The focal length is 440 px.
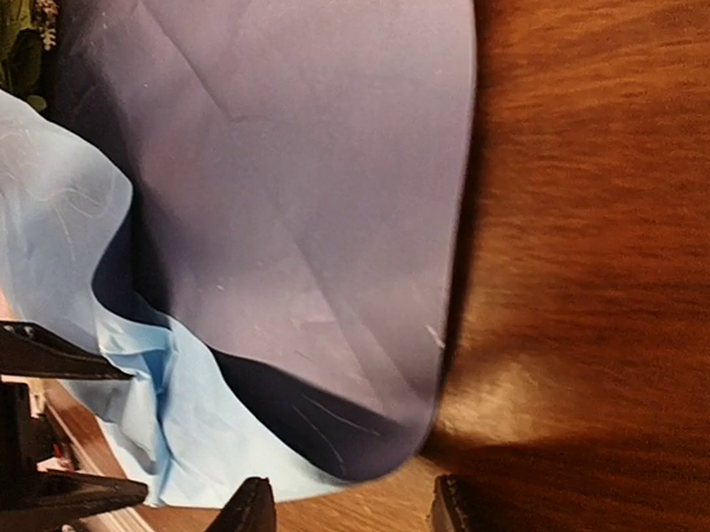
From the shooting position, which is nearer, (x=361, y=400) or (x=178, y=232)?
(x=361, y=400)

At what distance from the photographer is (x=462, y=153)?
0.076m

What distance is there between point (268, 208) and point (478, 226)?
56 millimetres

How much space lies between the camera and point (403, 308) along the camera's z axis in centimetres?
9.1

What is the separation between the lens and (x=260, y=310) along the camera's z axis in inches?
4.79

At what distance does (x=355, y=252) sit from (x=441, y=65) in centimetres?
4.3

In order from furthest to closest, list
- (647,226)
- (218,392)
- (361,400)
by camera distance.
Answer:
(218,392), (361,400), (647,226)

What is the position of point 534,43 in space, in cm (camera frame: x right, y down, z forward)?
(3.0, -3.7, 6.3)

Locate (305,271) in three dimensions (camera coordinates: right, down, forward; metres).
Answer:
(-0.012, 0.001, 0.107)

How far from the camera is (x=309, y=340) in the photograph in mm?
111

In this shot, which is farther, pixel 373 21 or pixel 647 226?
pixel 373 21

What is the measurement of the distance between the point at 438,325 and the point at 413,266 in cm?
1.3

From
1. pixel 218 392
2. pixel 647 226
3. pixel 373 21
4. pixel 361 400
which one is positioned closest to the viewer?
pixel 647 226

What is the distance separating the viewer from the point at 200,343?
5.68 inches

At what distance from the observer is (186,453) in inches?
6.70

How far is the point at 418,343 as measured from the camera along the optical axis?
3.56 inches

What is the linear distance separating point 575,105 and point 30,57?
1.110 ft

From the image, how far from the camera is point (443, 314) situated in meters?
0.085

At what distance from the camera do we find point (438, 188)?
0.081 metres

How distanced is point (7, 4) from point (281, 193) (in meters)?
0.286

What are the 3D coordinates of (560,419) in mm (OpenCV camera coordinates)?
(39, 29, 74)

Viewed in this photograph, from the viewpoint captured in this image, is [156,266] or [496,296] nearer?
[496,296]

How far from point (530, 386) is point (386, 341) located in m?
0.033
